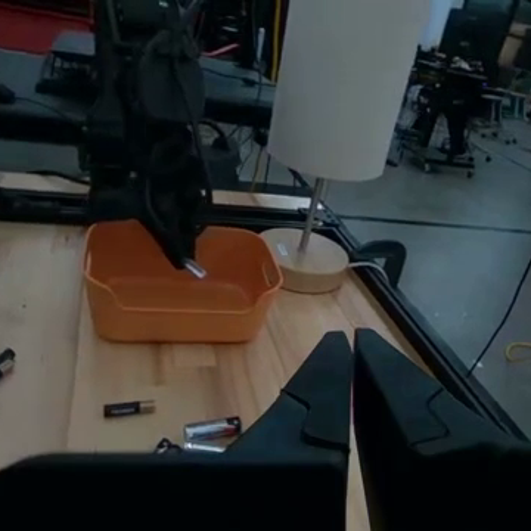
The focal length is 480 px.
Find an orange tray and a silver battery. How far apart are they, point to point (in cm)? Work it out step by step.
Orange tray: pixel (132, 311), depth ≈ 48.3 cm
Silver battery: pixel (220, 428), depth ≈ 41.7 cm
Gap across the image ≈ 13.8 cm
Depth gap = 48.3 - 41.7 = 6.6 cm
Total distance = sqrt(gap across the image^2 + depth gap^2) = sqrt(13.8^2 + 6.6^2) = 15.3 cm
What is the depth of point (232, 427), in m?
0.42
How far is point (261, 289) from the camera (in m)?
0.58
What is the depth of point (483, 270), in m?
2.94
